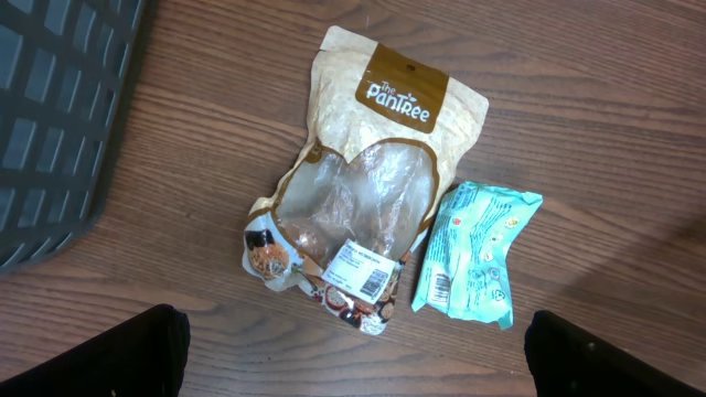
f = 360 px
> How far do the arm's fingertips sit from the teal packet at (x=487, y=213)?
around 21.9 centimetres
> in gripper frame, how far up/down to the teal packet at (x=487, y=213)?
down: 6.3 centimetres
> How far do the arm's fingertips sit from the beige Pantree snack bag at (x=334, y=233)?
around 18.1 centimetres
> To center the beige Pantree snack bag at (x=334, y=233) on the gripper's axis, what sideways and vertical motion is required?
left: 1.4 centimetres / down: 7.2 centimetres
